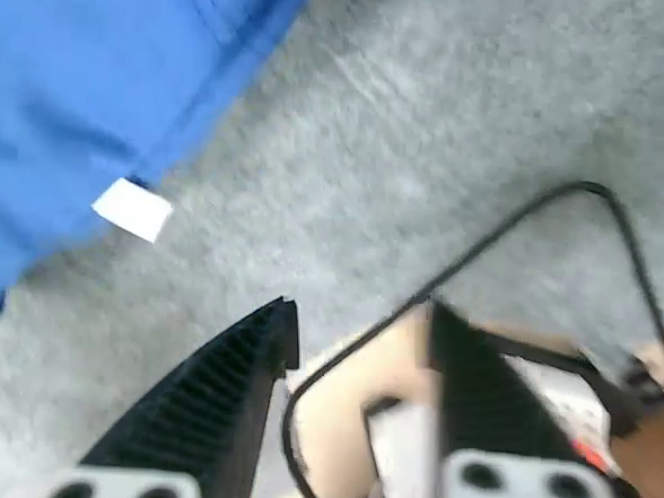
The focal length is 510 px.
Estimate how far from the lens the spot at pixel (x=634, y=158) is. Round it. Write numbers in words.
seventeen centimetres
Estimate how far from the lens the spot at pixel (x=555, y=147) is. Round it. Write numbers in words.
seventeen centimetres
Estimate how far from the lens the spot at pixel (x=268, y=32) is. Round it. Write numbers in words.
fifteen centimetres
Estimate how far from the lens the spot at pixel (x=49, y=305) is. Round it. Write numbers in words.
twenty-one centimetres
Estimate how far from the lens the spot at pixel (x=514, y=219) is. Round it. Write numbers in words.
eighteen centimetres
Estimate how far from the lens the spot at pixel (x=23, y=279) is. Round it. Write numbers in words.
twenty-one centimetres
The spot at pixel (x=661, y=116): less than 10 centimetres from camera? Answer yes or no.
no
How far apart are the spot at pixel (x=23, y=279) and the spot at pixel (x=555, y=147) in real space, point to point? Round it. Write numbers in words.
twenty-one centimetres
